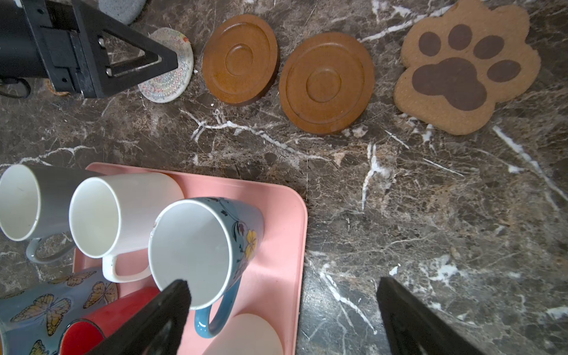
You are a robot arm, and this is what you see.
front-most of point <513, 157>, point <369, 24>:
point <513, 157>
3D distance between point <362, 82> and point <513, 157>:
16 cm
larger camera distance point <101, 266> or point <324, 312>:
point <101, 266>
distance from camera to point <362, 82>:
22 cm
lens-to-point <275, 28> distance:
26 cm
